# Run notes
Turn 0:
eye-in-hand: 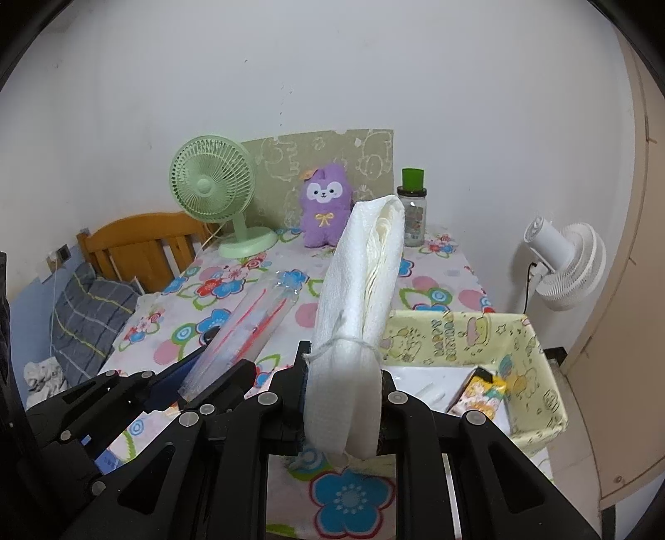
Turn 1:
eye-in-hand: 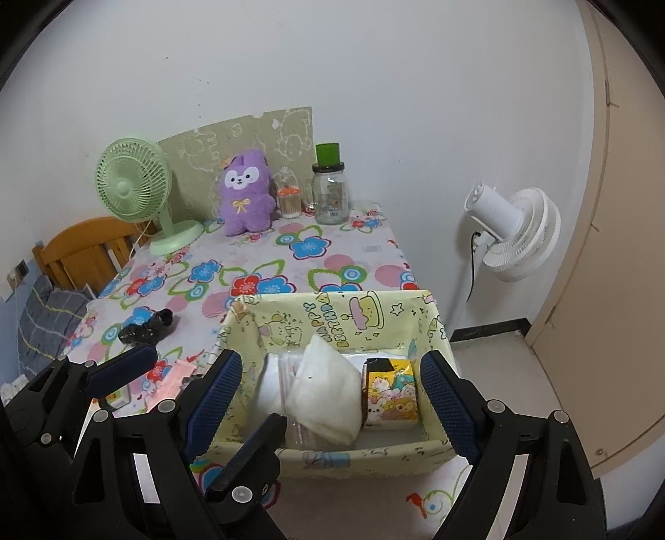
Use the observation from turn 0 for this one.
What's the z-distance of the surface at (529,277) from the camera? approx. 0.585 m
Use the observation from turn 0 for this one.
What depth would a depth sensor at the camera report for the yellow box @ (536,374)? approx. 0.186 m
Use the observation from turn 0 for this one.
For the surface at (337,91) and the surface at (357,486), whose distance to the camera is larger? the surface at (337,91)
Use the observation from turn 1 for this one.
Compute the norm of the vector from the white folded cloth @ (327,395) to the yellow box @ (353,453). approx. 0.071 m
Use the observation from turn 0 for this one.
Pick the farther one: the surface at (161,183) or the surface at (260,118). the surface at (161,183)
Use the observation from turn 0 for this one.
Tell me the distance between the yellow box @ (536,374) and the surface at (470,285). approx. 0.289 m
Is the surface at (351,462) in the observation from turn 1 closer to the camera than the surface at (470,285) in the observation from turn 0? yes
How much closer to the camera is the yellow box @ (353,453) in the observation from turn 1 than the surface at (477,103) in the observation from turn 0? 0.351 m
